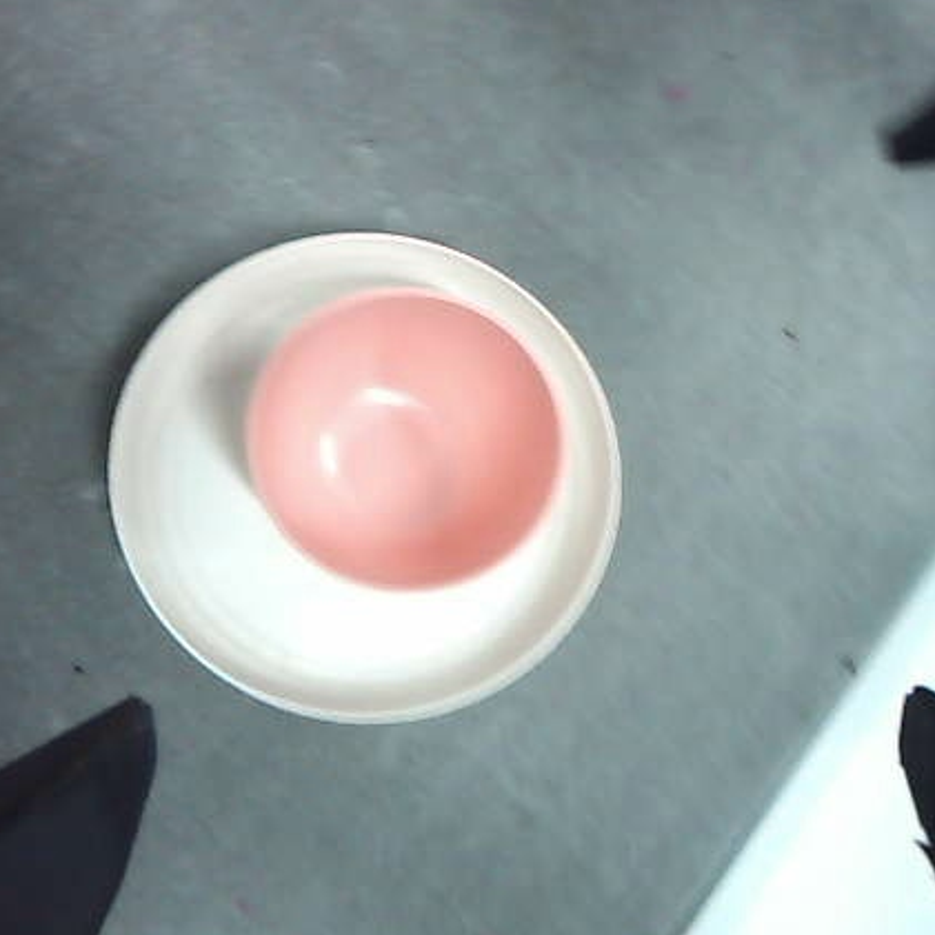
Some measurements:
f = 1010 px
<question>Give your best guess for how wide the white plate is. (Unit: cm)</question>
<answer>around 20.6 centimeters</answer>
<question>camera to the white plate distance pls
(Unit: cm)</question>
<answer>around 41.0 centimeters</answer>
